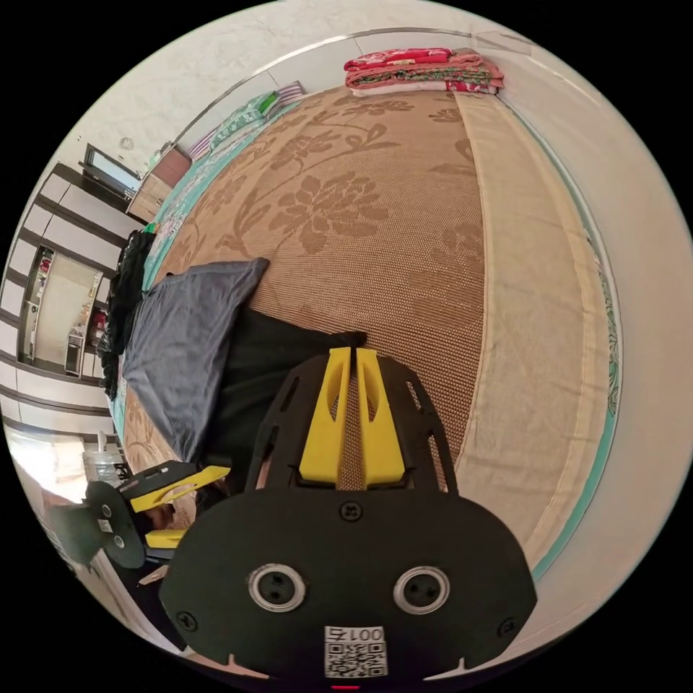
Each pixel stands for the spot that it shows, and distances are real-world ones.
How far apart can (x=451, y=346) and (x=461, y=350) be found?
0.46 inches

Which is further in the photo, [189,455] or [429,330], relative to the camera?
[189,455]

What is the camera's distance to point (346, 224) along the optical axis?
0.924 feet

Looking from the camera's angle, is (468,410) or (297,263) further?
(297,263)

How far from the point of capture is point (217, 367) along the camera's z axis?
31.4 centimetres

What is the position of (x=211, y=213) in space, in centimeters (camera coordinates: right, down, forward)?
(-49.0, -50.2, 52.3)

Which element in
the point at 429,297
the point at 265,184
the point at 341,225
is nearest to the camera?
the point at 429,297

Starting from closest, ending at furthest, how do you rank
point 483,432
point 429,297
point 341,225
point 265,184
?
point 483,432 → point 429,297 → point 341,225 → point 265,184

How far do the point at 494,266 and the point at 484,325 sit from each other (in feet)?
0.259

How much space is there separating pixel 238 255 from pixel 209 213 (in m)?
0.440

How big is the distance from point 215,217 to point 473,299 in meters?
0.760

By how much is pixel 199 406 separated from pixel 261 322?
0.216 m

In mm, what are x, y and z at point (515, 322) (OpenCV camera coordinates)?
(180, -33, 172)

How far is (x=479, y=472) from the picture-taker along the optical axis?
15.7 centimetres

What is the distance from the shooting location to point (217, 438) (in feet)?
0.972

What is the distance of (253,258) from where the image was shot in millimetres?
350

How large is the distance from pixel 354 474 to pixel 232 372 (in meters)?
0.251

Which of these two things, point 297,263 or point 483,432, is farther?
point 297,263

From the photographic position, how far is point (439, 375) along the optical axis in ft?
0.640

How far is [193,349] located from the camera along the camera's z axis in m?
0.357

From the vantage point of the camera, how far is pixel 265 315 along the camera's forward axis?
0.304 meters

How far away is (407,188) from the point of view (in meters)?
0.253

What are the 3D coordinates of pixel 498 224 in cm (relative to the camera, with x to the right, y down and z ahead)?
(20.1, -17.0, 19.1)
